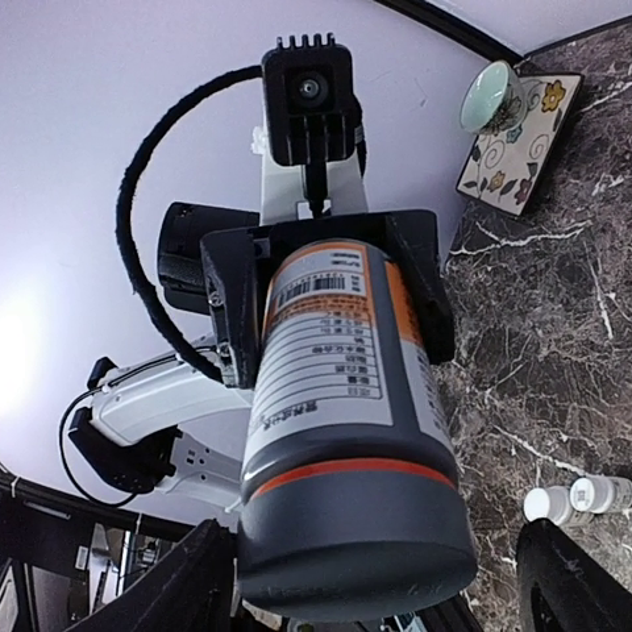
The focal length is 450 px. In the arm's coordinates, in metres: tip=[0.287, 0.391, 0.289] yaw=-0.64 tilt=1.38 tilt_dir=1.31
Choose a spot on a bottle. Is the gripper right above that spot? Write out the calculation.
Bottle: pixel (598, 494)
Going straight down, the gripper lands at: (374, 546)
Error right in the image ~ -0.097 m, after correcting for the viewing angle (in raw pixels, the point is right of the landing spot)
Error up in the image ~ 0.063 m
Image right, in the arm's axes = (cos(yaw), sin(yaw)) = (cos(-0.64), sin(-0.64)) = (0.802, -0.597)
Image up, in the arm's axes = (-sin(yaw), cos(yaw)) = (0.597, 0.802)
Move = error right * image right + error up * image up = -0.097 * (0.802, -0.597) + 0.063 * (0.597, 0.802) = (-0.040, 0.108) m
Goal = tip + move = (0.287, 0.391) + (-0.040, 0.108) = (0.247, 0.499) m
Distance to move = sqrt((-0.040)**2 + 0.108**2) = 0.115 m
Lined up (within 0.02 m)? 0.115 >= 0.02, so no
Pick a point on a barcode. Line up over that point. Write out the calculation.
Barcode: pixel (308, 286)
Going straight down, the gripper lands at: (374, 546)
Error right in the image ~ 0.002 m
Error up in the image ~ 0.069 m
Image right, in the arm's axes = (cos(yaw), sin(yaw)) = (cos(-0.64), sin(-0.64)) = (0.802, -0.597)
Image up, in the arm's axes = (-sin(yaw), cos(yaw)) = (0.597, 0.802)
Move = error right * image right + error up * image up = 0.002 * (0.802, -0.597) + 0.069 * (0.597, 0.802) = (0.043, 0.054) m
Goal = tip + move = (0.287, 0.391) + (0.043, 0.054) = (0.330, 0.445) m
Distance to move = sqrt(0.043**2 + 0.054**2) = 0.069 m
Lined up to begin with (within 0.02 m)? 0.069 >= 0.02, so no
